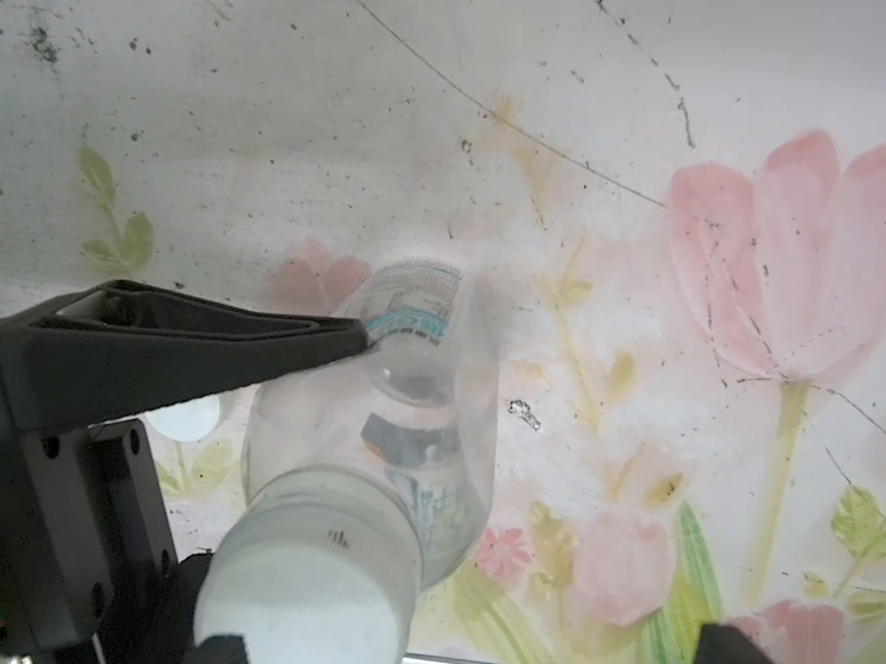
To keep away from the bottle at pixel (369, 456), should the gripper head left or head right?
right

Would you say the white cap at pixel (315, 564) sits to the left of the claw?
yes

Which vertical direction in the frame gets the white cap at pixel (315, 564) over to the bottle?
up

